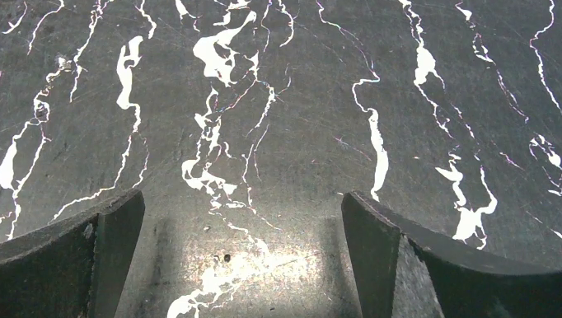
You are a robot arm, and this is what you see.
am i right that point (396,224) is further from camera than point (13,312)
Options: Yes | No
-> Yes
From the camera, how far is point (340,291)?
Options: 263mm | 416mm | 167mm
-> 167mm
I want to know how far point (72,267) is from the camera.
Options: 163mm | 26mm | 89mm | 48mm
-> 89mm
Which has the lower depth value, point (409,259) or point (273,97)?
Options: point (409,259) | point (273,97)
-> point (409,259)
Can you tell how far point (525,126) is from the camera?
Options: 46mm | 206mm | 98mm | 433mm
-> 206mm
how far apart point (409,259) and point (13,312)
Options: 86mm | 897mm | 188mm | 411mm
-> 86mm
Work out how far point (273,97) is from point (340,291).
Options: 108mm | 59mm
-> 108mm
